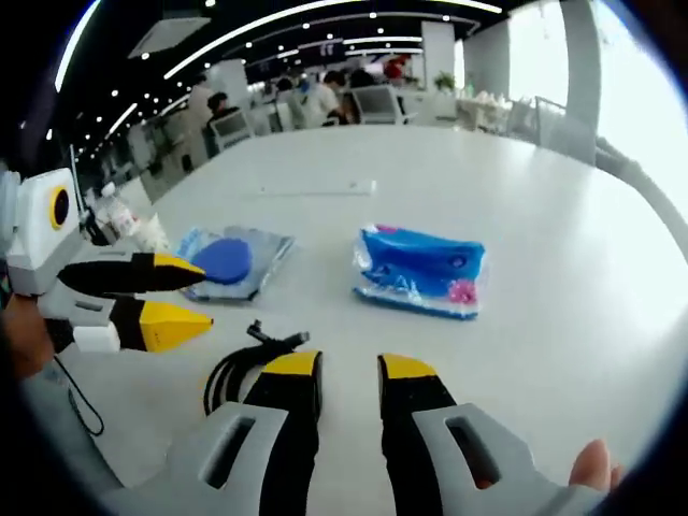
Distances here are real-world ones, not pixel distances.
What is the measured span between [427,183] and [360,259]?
0.261 m

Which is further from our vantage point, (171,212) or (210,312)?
(171,212)

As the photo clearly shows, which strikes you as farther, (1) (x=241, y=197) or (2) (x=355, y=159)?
(2) (x=355, y=159)

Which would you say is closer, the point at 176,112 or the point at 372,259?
the point at 372,259

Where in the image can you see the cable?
[239,372]

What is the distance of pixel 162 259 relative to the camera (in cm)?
13.2

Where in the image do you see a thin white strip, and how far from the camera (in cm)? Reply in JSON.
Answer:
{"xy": [318, 189], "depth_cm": 42.1}

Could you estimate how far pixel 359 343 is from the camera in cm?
19.6

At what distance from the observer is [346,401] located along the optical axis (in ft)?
0.516

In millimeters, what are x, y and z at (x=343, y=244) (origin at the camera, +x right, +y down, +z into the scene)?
(-6, -12, 298)

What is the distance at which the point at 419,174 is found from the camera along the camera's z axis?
43.3 centimetres

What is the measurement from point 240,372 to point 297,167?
1.608 feet

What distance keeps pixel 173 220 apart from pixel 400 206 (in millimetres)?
519

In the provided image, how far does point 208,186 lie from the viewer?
1.825ft

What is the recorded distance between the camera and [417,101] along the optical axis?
88.38 inches

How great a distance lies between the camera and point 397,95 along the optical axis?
7.287 feet

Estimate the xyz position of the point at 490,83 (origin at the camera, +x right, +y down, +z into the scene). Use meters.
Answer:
(2.859, -3.421, 2.931)

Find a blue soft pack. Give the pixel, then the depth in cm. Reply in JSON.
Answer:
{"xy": [419, 270], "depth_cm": 23.1}

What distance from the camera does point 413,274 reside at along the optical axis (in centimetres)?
23.0

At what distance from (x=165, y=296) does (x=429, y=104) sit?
10.087ft
